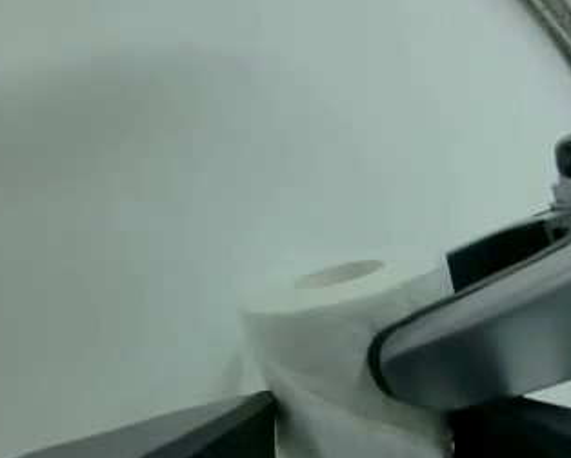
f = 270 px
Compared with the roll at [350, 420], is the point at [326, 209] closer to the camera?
no

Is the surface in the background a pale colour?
Yes, it's pale.

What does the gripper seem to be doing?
It seems to be grasping or handling a white paper roll.

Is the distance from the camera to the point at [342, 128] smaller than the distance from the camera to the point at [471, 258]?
no

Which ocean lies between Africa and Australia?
The Indian Ocean lies between Africa and Australia.

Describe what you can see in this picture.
A white paper roll with a hole in its end stands against a plain, pale surface. Grey and black gripper fingers reach in from the right and the bottom, close around the roll. Part of something grey and ridged shows in the top right corner.

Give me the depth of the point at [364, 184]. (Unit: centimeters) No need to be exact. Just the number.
20

